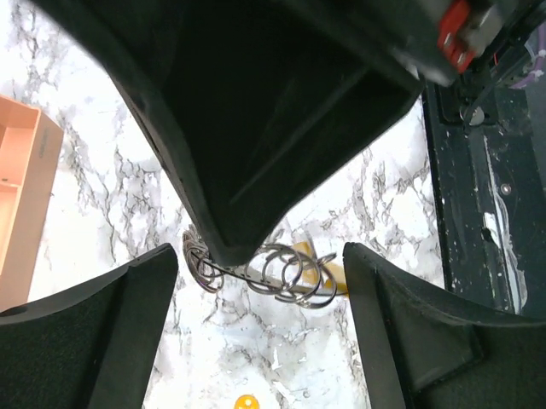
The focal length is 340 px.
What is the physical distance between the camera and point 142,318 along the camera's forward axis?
0.108 meters

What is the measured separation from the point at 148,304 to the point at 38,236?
291 mm

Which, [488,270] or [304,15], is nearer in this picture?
[304,15]

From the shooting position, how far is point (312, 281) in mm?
334

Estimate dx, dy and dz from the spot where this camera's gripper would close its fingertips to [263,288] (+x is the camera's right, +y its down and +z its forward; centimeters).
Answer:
(-0.6, 6.0, 18.2)

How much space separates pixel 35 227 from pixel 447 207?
430mm

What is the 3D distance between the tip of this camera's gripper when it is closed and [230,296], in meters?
0.196

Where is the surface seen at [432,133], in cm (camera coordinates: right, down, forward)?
(18.6, -9.0, 39.7)

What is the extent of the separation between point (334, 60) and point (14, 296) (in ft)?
1.176

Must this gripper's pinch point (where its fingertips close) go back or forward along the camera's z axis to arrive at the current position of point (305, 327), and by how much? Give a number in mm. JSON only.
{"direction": "forward", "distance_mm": 176}

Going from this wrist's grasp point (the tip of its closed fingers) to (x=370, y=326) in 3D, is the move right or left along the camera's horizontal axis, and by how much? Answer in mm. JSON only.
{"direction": "right", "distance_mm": 38}

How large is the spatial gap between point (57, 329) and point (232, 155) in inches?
2.02

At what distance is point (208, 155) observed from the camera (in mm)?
74

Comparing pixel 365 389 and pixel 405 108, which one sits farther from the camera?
pixel 365 389

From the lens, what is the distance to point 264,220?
103 millimetres

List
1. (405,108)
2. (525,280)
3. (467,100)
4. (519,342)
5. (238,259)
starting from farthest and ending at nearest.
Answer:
1. (467,100)
2. (525,280)
3. (238,259)
4. (405,108)
5. (519,342)

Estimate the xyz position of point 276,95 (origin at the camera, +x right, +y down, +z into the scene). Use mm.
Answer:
(0, -25, 74)

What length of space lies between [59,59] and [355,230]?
39.9 centimetres

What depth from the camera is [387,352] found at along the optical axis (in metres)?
0.094

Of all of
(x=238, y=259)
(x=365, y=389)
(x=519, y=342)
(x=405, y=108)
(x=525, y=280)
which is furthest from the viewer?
(x=525, y=280)

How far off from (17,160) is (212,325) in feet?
0.890

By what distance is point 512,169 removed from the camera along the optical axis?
0.385m

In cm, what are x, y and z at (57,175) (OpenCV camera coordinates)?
(-23.3, -3.6, 35.4)

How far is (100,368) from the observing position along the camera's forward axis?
8.3cm

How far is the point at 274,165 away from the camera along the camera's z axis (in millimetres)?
88

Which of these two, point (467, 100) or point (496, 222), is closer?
point (496, 222)

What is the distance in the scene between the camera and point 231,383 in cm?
30.8
